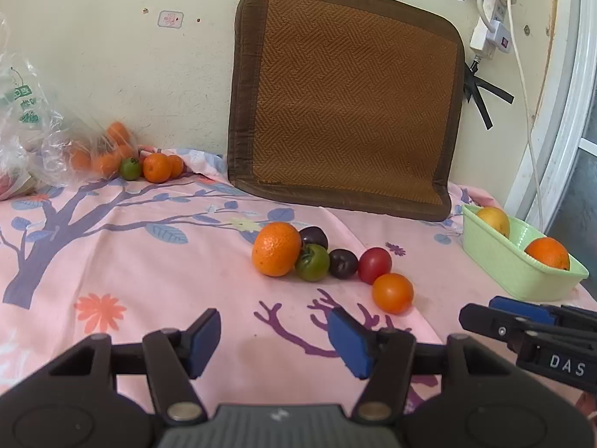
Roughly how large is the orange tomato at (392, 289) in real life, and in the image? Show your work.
Actual span: about 3.0 cm
Endpoints: (390, 313), (394, 273)
Span in pixels = sqrt((394 - 390)^2 + (313 - 273)^2) = 40 px
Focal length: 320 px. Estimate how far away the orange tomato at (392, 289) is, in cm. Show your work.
Depth = focal length * actual span / span in pixels = 320 * 3.0 / 40 = 24.0 cm
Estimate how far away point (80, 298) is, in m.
0.172
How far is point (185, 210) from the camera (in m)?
0.318
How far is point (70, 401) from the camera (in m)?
0.054
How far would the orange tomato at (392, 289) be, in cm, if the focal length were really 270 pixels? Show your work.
Depth = focal length * actual span / span in pixels = 270 * 3.0 / 40 = 20.2 cm
